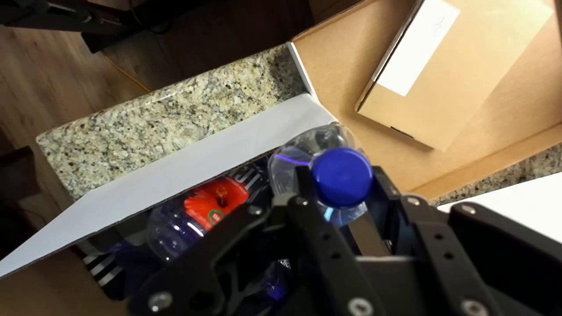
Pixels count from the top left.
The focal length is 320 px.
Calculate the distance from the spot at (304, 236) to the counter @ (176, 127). 45.5 cm.
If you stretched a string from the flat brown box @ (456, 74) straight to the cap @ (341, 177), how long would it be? 40.3 cm.
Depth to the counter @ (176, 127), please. 51.2 cm.
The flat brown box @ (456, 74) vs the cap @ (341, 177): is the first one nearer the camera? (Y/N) N.
